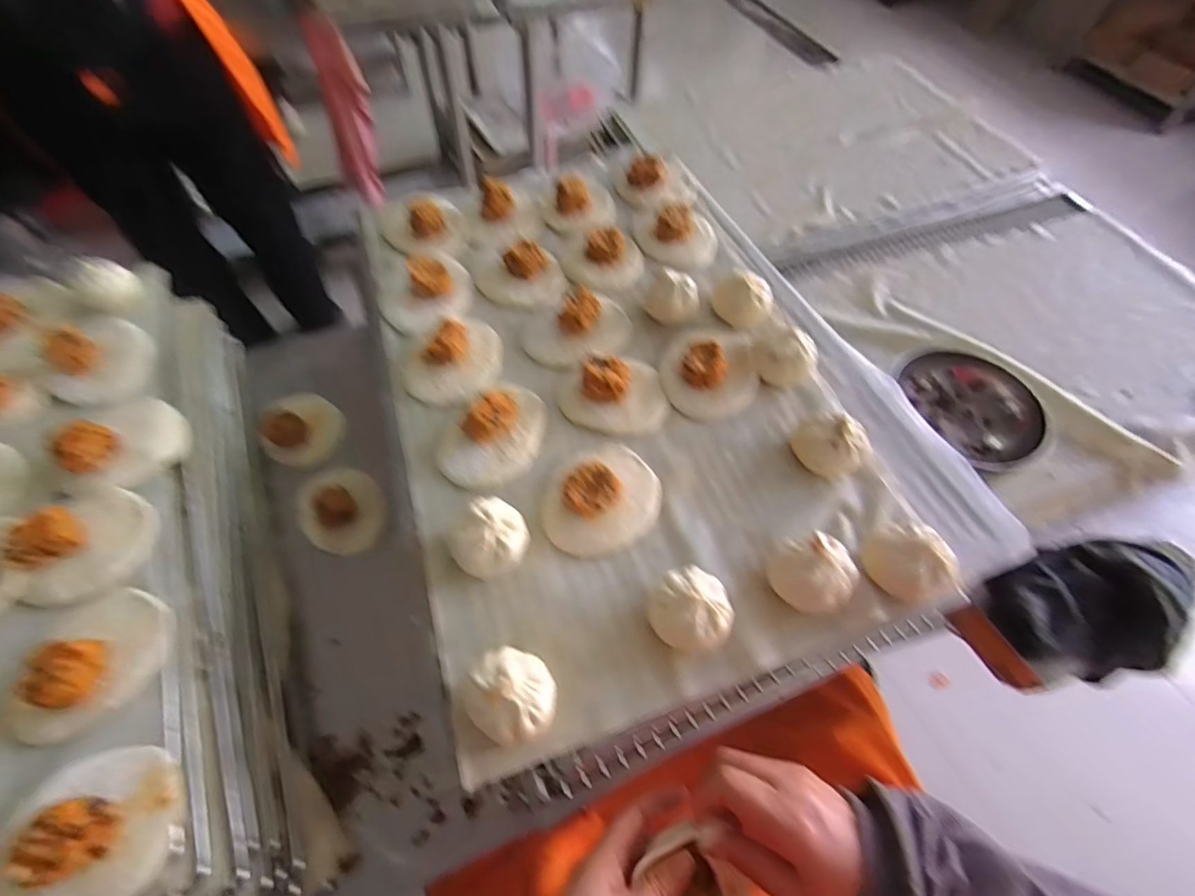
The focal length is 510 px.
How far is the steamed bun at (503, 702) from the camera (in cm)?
32.6
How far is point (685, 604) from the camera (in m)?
0.335
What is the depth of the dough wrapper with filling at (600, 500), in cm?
40.6
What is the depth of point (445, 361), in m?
0.457
